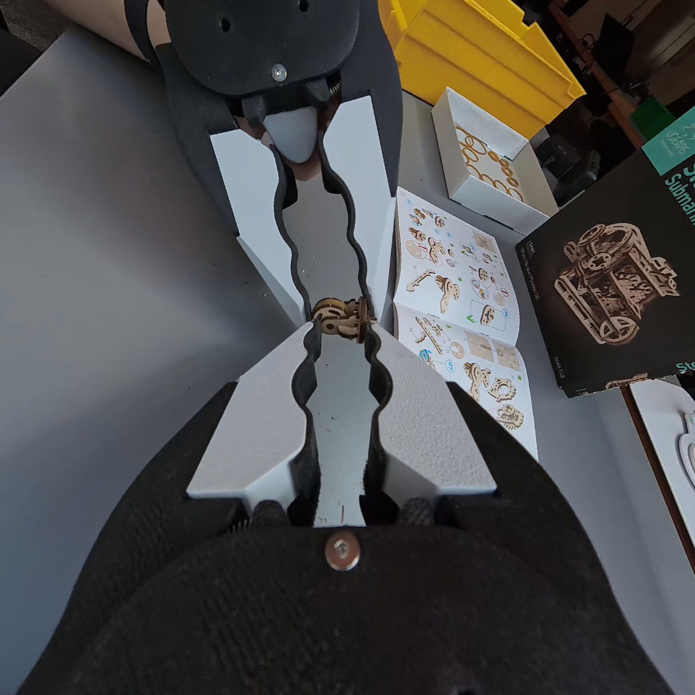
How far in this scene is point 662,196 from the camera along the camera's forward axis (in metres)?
0.243

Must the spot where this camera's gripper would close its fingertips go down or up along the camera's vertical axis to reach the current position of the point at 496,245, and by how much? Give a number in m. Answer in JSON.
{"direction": "up", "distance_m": 0.108}

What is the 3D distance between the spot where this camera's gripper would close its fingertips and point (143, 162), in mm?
178

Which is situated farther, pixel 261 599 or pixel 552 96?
pixel 552 96

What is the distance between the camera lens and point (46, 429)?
12.4 cm

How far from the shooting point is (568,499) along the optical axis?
24.0cm

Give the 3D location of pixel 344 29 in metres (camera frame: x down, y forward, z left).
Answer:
(-0.124, 0.113, 0.001)

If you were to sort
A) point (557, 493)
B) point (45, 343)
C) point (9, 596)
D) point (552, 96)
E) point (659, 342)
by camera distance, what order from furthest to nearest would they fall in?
point (552, 96) → point (659, 342) → point (45, 343) → point (9, 596) → point (557, 493)

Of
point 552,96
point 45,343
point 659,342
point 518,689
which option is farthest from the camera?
point 552,96

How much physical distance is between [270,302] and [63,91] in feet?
0.626

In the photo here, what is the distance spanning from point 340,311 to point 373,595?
121 mm

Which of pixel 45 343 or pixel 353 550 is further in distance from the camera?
pixel 45 343

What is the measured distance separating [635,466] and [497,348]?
0.199 m

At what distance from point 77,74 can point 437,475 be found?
0.326m

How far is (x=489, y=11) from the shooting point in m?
0.485

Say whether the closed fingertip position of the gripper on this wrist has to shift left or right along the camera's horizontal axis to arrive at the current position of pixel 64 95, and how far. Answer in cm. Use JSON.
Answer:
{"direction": "left", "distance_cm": 18.2}

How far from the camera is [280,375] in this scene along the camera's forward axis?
0.097 m

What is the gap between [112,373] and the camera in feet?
0.466

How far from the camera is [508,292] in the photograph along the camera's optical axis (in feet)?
0.989

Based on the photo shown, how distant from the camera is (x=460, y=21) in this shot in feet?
1.137

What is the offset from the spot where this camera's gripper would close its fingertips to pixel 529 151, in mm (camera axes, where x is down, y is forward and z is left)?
(-294, 304, -287)

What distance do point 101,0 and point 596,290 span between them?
440 millimetres

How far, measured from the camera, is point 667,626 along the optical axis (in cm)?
23.1

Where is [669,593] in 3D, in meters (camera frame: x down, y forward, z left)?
(0.208, 0.246, -0.272)

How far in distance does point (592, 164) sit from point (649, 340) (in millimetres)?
398

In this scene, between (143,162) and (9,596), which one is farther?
(143,162)

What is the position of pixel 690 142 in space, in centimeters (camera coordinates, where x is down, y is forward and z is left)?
(-16.4, 23.3, -27.4)
